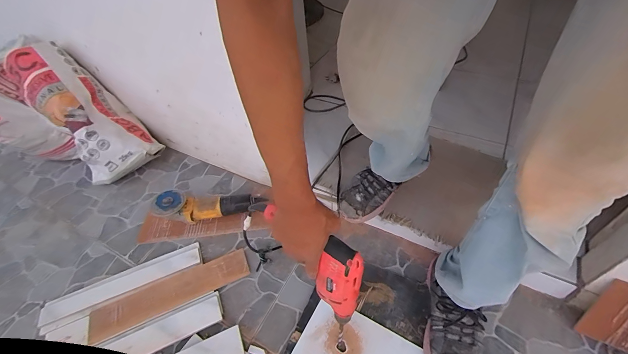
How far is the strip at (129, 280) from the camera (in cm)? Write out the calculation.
Edge pixels: (39, 316), (200, 251)
Physical span ~ 45.3 cm
Apparent span = sqrt((200 - 39)**2 + (316 - 251)**2) = 174 px
Focal length ~ 300 px
Depth = focal length * physical span / apparent span = 300 * 45.3 / 174 = 78.1 cm
